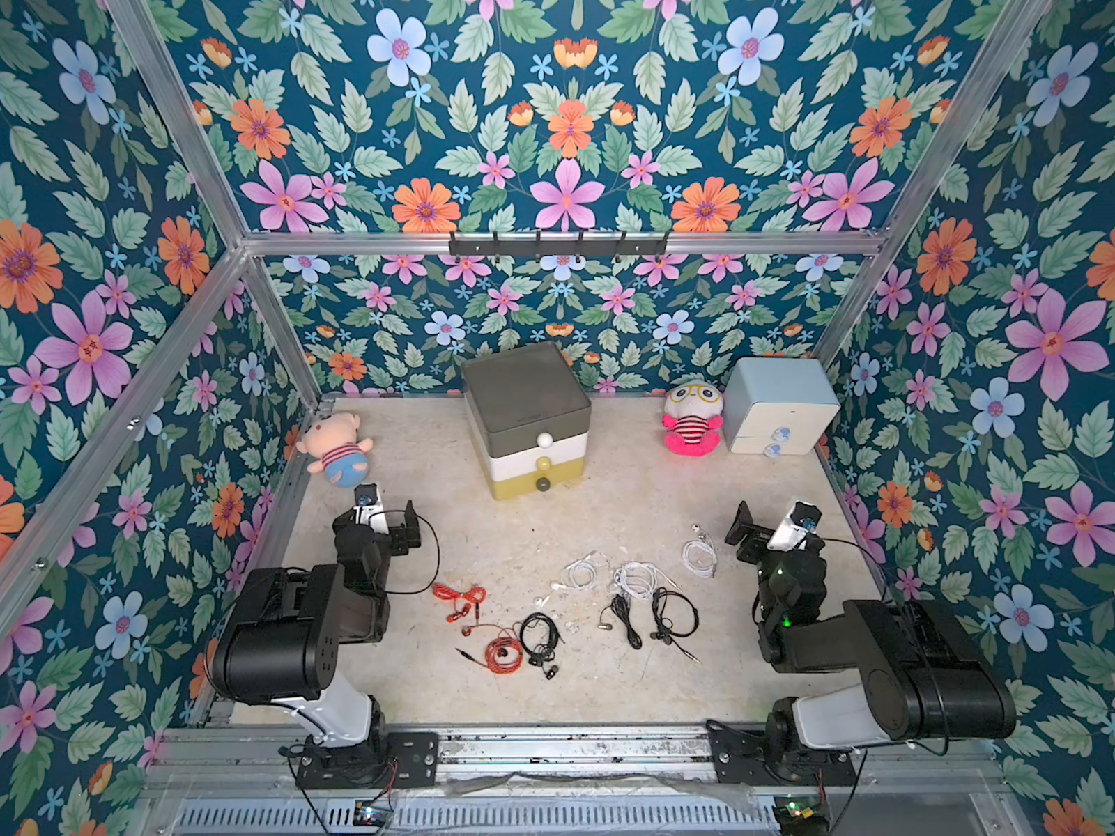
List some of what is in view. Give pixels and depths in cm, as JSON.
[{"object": "pink pig plush toy", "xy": [331, 437], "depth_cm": 105.9}, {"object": "white blue mini drawer cabinet", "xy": [759, 407], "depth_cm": 100.5}]
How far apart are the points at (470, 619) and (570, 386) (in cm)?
45.9
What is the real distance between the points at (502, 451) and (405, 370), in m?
0.415
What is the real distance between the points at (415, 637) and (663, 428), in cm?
68.0
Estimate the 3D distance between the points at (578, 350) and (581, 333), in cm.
4.4
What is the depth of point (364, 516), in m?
0.808
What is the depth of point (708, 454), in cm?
109.7
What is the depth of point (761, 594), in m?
0.766
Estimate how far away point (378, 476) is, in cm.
109.3
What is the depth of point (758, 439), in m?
1.085
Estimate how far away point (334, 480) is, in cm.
100.9
